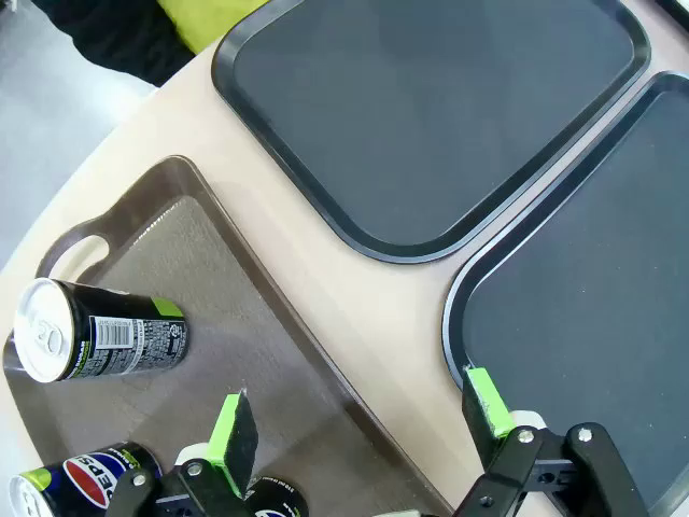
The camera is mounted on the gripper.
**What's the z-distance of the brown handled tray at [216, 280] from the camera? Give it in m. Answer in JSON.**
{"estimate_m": 0.260}

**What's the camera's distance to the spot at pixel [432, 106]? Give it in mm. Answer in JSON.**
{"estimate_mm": 257}

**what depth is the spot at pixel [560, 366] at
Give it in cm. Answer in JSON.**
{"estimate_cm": 22.0}

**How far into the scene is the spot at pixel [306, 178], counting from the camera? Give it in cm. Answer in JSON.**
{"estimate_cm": 26.2}

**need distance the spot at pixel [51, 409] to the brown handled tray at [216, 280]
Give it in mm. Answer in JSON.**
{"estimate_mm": 221}

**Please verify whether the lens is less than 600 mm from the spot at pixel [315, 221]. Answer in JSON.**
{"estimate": true}

